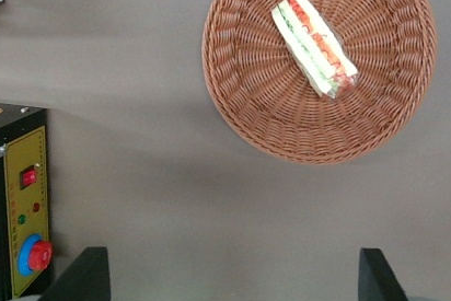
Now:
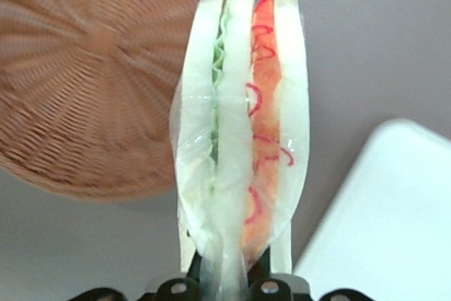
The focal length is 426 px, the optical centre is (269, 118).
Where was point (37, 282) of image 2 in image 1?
[314, 239]
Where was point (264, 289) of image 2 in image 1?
on the gripper
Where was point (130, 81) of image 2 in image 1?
hidden
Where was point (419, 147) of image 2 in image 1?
out of view
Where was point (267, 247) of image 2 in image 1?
moved
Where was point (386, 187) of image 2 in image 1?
out of view
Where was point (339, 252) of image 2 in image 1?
out of view
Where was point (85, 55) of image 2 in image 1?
hidden
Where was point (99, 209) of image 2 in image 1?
[341, 171]
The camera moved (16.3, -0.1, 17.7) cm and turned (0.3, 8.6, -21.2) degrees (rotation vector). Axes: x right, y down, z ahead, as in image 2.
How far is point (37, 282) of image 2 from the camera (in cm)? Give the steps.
Match in image 1: (314, 239)
Lens distortion: small
Without the rotation = (314, 239) rotated by (-0.3, -8.6, 21.2) degrees = (204, 238)
Parallax in x = 204 - 37 = 167 px
Pixels from centre = 204 - 269 = -65 px
Depth = (focal length × move right - pixels from centre × move ahead) / parallax = (426 × 16.3 - (-65) × 17.7) / 167 = (6943.8 - (-1150.5)) / 167 = 8094.3 / 167 = 48.5 cm
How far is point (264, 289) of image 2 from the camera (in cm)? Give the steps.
Match in image 1: it moves with the camera, so can't triangulate
Depth by eye ≈ 11.6 cm
